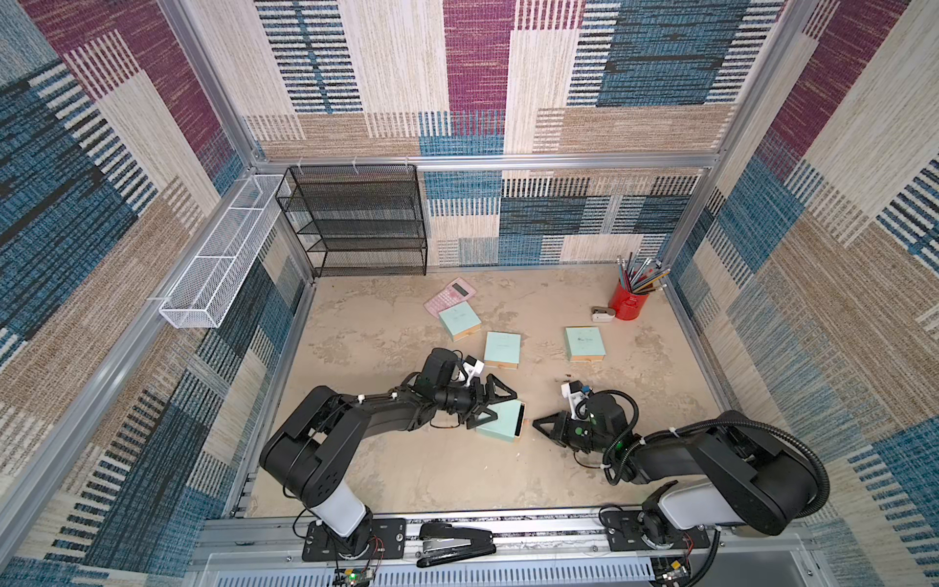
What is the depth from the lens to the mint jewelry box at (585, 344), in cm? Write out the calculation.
Opposite edges: (585, 326), (585, 363)
True size ≈ 10.2 cm
Size in pixels = 363 - 326 = 37 px
Focal length ≈ 370 px
Distance = focal length * true size / size in pixels = 370 * 10.2 / 37 = 102.0 cm
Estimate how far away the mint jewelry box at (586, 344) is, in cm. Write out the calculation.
Opposite edges: (565, 344), (606, 344)
True size ≈ 11.1 cm
Size in pixels = 606 - 565 = 41 px
Distance = focal length * true size / size in pixels = 370 * 11.1 / 41 = 100.2 cm
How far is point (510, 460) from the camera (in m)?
0.849
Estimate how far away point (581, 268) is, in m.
1.250
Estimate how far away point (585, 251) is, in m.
1.236
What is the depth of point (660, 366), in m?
0.998
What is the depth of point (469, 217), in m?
1.124
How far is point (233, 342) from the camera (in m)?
0.875
